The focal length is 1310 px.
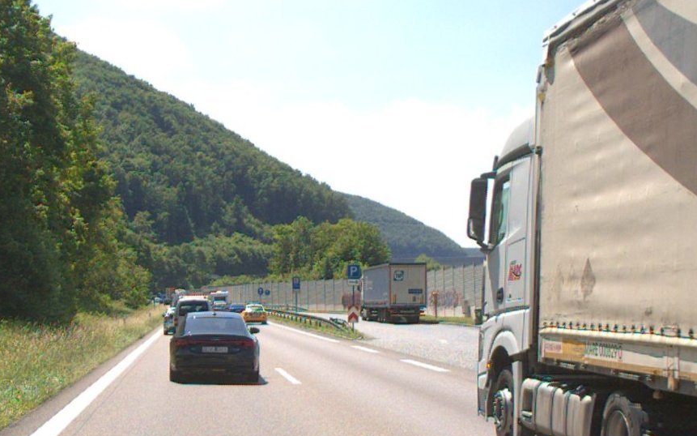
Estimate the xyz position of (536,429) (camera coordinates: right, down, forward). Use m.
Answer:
(1.88, 2.03, 13.33)

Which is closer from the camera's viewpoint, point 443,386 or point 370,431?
point 370,431

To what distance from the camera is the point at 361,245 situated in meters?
62.4

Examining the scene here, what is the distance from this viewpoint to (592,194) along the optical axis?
38.3 ft

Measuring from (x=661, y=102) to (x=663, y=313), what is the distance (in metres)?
1.51

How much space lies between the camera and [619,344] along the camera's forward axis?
10.8 m

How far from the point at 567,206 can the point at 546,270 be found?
81cm

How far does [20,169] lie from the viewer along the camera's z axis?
45.4 meters

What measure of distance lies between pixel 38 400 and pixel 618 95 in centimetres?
1177

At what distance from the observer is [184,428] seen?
16.4 meters

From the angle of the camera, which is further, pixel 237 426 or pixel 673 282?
pixel 237 426

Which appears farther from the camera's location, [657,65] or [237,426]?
[237,426]

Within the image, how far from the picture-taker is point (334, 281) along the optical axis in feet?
205

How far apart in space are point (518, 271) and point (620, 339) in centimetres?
329

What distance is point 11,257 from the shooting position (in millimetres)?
45822

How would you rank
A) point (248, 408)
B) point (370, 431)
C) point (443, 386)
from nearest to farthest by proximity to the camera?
1. point (370, 431)
2. point (248, 408)
3. point (443, 386)

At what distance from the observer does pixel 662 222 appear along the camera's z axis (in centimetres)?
997

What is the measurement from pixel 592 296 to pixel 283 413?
8423 mm

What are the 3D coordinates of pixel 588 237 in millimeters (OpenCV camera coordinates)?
(2077, 174, 11660)

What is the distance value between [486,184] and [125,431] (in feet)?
17.3

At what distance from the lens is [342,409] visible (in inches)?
791

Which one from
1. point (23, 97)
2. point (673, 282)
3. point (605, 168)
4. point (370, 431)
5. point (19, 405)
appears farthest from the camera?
point (23, 97)

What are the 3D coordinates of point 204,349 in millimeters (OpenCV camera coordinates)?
(-2857, 2479, 25742)
